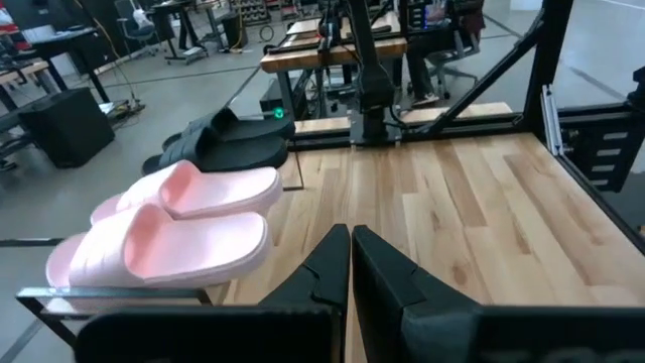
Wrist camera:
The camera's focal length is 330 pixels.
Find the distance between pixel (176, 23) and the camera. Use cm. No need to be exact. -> approximately 574 centimetres
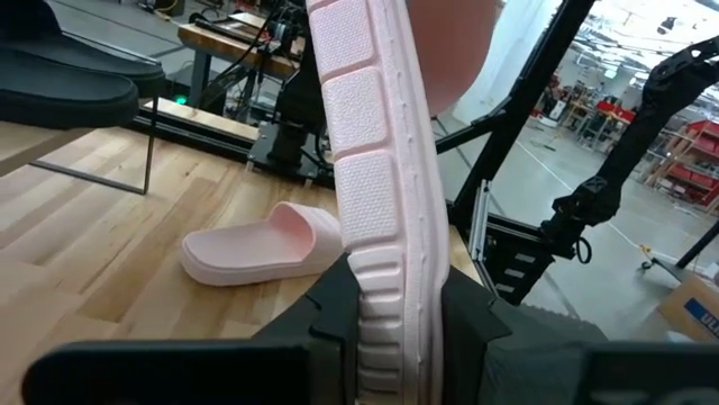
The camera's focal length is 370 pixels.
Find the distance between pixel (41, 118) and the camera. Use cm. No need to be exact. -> approximately 28 centimetres
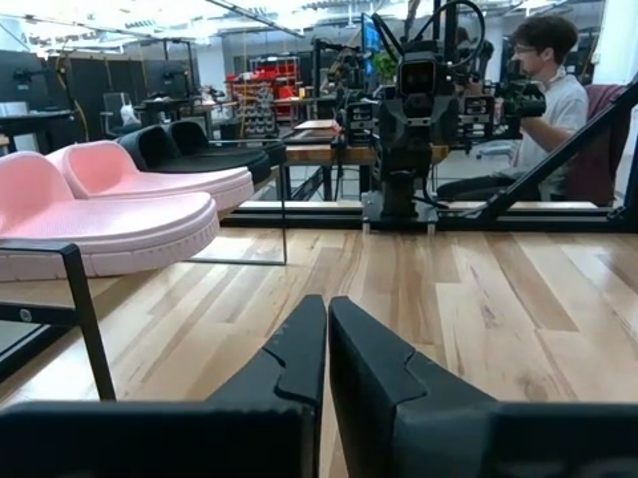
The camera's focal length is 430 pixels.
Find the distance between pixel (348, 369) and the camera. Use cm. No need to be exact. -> approximately 8 centimetres
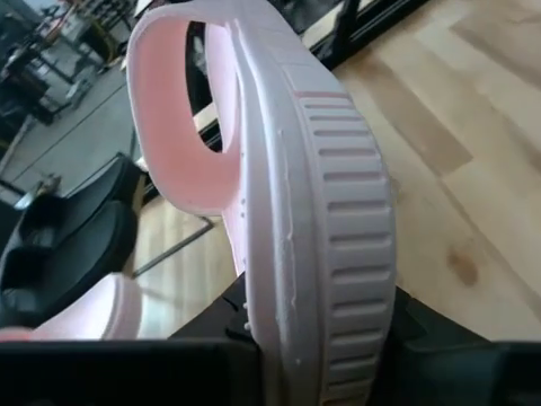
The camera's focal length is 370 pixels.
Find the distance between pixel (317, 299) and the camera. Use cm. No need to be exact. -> approximately 6 centimetres
